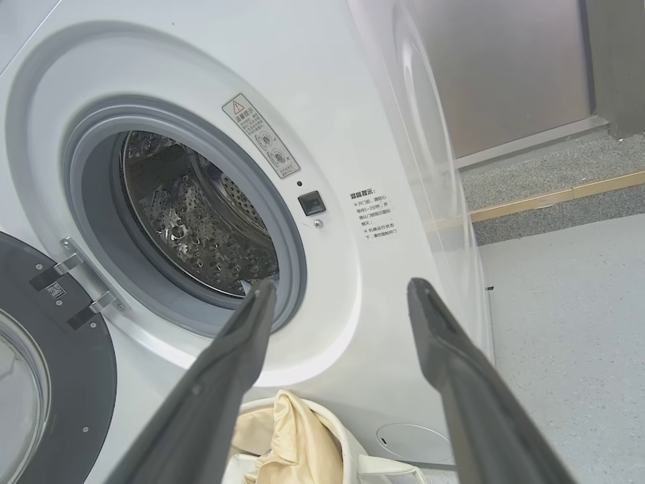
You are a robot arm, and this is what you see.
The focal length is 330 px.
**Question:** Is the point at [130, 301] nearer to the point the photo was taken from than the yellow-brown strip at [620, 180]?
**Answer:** yep

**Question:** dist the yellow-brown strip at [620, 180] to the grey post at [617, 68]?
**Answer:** 345 millimetres

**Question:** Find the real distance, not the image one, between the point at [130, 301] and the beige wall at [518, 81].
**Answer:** 1139 millimetres

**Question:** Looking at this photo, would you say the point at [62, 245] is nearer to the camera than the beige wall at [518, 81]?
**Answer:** yep

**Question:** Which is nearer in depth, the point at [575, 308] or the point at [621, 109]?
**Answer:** the point at [575, 308]

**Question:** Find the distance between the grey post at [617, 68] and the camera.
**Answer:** 822 millimetres

